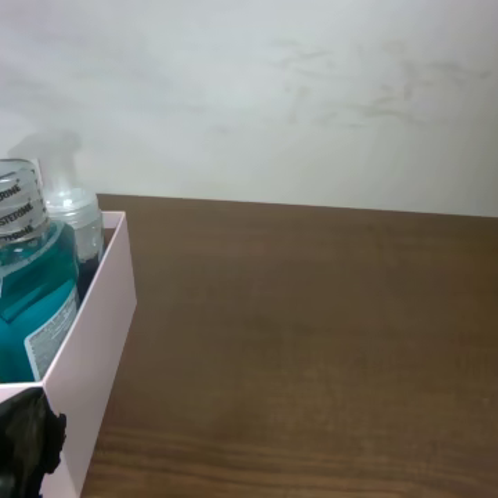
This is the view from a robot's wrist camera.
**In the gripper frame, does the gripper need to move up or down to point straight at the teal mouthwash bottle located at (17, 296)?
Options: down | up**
down

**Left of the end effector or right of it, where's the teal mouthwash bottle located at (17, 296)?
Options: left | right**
left

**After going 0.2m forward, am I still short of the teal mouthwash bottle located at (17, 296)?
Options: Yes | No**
No

